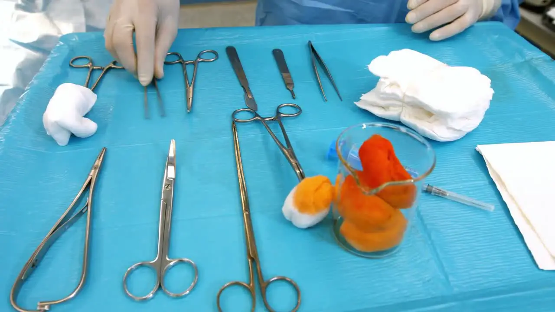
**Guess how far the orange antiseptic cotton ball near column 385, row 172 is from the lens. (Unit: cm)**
41.6

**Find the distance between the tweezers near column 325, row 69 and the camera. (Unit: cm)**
69.9

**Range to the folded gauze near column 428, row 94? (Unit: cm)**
56.1

